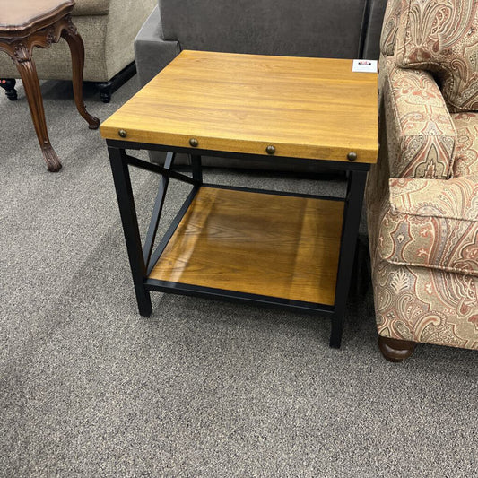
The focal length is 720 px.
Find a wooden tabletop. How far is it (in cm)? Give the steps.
Position in the image: (256, 107)
Edge pixels: (106, 120), (375, 109)
Apparent size = sqrt((375 - 106)^2 + (120 - 109)^2) = 269 px
Actual size: about 63.3 cm
Depth = focal length * actual size / apparent size = 720 * 63.3 / 269 = 169.4 cm
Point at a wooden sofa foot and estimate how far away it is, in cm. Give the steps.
Position in the image: (395, 349)
Edge pixels: (378, 346), (412, 351)
Apparent size = sqrt((412 - 378)^2 + (351 - 346)^2) = 34 px
Actual size: about 8.5 cm
Depth = focal length * actual size / apparent size = 720 * 8.5 / 34 = 180.0 cm
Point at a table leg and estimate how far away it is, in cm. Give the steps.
Position in the image: (348, 252)
Edge pixels: (335, 347), (359, 171)
Apparent size = sqrt((359 - 335)^2 + (347 - 171)^2) = 178 px
Actual size: about 40.7 cm
Depth = focal length * actual size / apparent size = 720 * 40.7 / 178 = 164.6 cm
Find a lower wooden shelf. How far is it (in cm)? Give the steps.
Position in the image: (256, 246)
Edge pixels: (169, 242), (339, 247)
Apparent size = sqrt((339 - 169)^2 + (247 - 242)^2) = 170 px
Actual size: about 47.2 cm
Depth = focal length * actual size / apparent size = 720 * 47.2 / 170 = 199.9 cm
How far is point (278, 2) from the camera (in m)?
2.185
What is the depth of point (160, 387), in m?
1.758
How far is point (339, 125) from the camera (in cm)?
161.8
